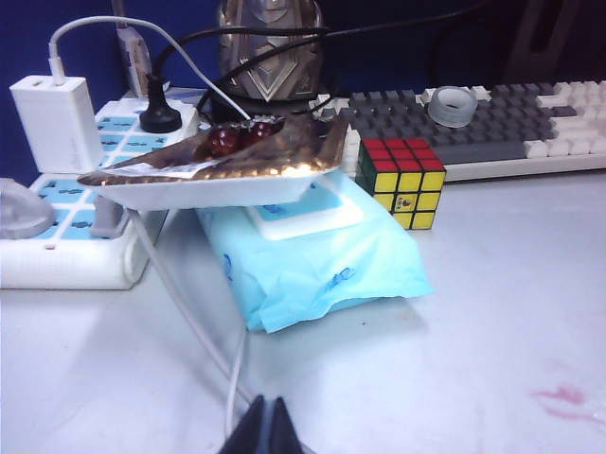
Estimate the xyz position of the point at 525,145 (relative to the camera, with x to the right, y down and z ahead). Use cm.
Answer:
(20.1, -7.8, 40.7)

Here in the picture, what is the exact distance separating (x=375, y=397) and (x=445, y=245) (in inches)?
5.86

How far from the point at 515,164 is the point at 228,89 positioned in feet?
1.036

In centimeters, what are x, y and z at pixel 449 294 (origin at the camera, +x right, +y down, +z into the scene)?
(9.5, 4.6, 29.5)

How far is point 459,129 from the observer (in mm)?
423

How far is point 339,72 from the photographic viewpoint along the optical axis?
59.2cm

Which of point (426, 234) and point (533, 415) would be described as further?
point (426, 234)

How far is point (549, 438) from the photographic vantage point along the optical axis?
217 mm

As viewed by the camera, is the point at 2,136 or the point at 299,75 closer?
the point at 2,136

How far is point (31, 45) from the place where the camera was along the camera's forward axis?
0.379 meters

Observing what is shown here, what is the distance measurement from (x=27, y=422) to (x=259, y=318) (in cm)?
12.5

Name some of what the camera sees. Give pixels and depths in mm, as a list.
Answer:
- faint juice [567,398]: 235 mm

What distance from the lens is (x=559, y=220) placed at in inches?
14.49

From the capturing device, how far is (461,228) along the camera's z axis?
35.5 centimetres

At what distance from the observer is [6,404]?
0.730 ft

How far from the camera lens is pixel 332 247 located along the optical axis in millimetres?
265

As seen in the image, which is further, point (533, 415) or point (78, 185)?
point (78, 185)

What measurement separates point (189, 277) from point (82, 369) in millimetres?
85
